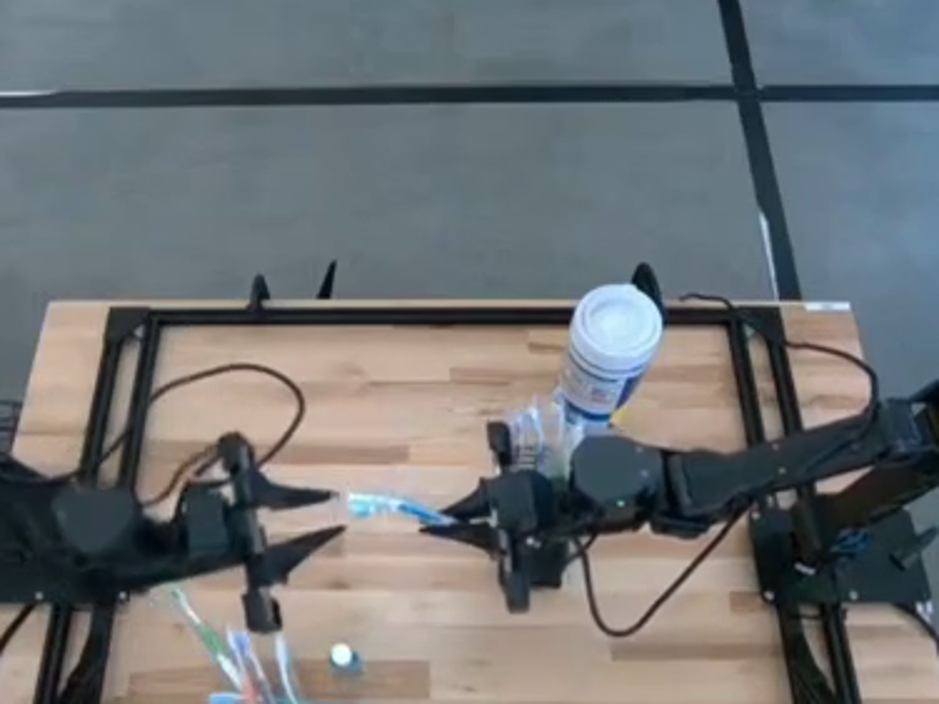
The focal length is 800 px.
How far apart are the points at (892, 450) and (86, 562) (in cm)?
69.2
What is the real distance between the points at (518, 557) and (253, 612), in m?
0.250
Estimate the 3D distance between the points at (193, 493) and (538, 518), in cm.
29.4
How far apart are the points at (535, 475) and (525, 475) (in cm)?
1.7
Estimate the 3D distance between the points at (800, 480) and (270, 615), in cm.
47.8
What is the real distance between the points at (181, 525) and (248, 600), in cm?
9.1
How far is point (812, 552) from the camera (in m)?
0.899
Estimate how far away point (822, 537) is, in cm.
88.0
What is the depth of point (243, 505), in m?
0.715
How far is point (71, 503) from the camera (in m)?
0.649
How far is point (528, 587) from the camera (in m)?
0.730
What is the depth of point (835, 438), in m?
0.683
